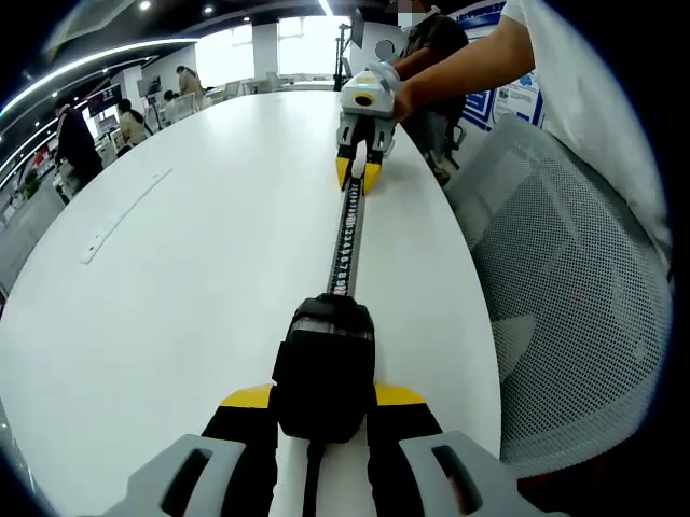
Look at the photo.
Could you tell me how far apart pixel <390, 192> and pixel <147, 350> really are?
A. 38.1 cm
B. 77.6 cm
A.
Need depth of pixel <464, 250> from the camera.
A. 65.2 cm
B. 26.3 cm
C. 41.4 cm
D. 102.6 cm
B.
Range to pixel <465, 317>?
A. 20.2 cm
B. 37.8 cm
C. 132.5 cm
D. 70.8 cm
A.
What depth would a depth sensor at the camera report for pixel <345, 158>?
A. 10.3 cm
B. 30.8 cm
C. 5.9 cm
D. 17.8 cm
B.
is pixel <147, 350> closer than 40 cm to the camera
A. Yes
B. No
A.
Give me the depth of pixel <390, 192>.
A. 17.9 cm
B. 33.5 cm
B.
